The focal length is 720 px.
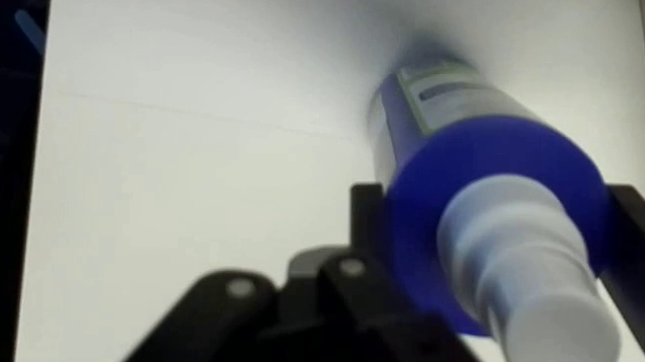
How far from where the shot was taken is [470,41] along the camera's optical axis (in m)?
0.29

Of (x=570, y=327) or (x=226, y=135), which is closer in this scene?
(x=570, y=327)

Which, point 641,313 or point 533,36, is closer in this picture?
point 641,313

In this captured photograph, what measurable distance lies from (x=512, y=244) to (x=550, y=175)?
28 mm

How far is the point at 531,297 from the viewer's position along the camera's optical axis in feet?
0.41

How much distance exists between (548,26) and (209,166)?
0.505 ft

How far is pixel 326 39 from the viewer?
0.972 ft

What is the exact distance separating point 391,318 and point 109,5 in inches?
9.27

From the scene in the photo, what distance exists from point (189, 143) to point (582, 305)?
0.22m

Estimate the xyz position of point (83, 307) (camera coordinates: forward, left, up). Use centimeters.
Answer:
(34.0, 10.9, -5.7)

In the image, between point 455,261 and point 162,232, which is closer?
point 455,261

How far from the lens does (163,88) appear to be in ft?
1.01

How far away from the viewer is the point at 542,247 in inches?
5.38

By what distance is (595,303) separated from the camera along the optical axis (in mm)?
125

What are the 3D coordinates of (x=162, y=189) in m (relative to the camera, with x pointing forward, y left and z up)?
(0.320, 0.069, -0.004)

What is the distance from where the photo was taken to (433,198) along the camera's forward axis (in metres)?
0.16

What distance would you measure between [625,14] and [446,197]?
0.568 feet

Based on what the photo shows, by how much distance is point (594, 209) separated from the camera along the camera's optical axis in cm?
16.0

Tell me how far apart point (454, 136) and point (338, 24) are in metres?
0.15

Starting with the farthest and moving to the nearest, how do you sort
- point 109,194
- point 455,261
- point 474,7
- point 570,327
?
1. point 109,194
2. point 474,7
3. point 455,261
4. point 570,327

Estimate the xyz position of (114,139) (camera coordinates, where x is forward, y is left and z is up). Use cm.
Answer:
(31.5, 8.9, 1.8)

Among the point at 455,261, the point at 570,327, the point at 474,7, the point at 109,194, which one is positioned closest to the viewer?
the point at 570,327

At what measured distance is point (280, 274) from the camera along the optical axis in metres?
0.33
